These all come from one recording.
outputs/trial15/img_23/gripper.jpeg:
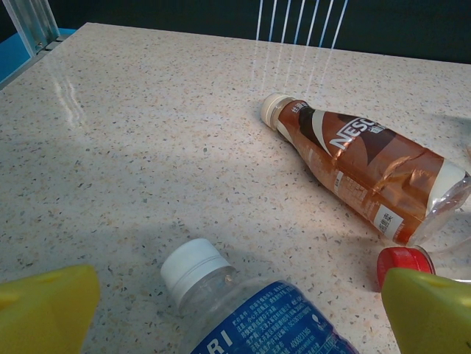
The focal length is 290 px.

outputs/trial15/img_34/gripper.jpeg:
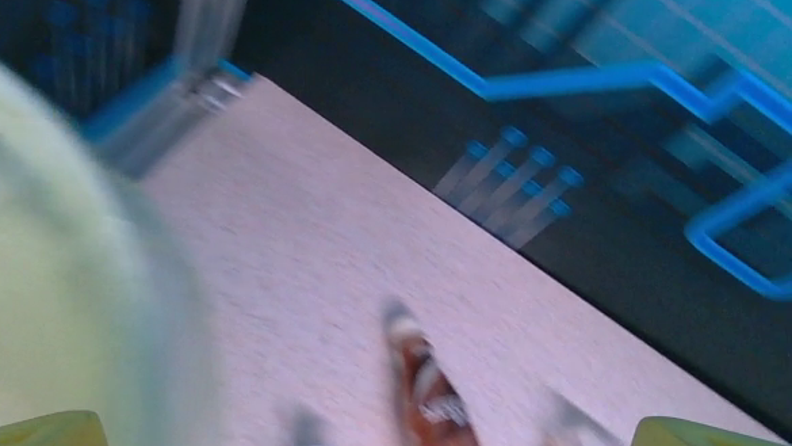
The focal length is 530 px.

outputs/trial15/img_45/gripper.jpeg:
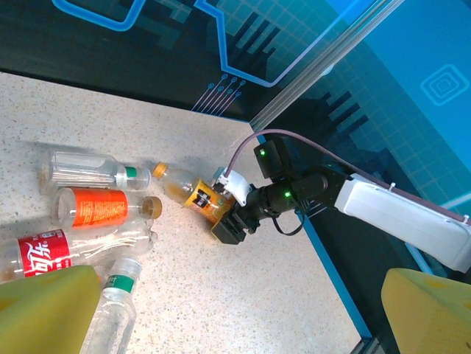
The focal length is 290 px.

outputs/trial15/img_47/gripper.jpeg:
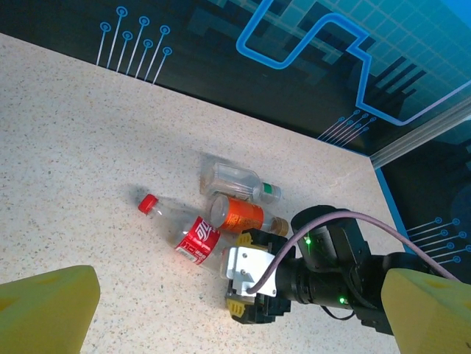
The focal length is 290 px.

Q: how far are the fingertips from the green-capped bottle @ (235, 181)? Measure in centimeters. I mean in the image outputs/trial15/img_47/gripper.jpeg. 43 cm
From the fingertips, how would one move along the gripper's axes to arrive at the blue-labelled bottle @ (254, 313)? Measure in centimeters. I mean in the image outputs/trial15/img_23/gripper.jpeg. 1 cm to the right, 2 cm down, 0 cm forward
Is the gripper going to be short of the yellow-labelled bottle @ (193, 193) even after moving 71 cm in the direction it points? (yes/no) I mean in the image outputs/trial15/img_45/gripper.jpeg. No
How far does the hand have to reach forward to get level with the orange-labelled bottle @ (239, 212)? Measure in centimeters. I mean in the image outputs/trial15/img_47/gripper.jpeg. 33 cm
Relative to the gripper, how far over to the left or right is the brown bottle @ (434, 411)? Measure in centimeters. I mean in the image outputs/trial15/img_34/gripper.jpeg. 6 cm to the right
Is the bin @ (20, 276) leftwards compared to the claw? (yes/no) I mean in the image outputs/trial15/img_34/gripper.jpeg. Yes
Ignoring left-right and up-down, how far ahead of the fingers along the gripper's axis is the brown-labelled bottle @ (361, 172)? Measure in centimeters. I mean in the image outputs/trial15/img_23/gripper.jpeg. 9 cm
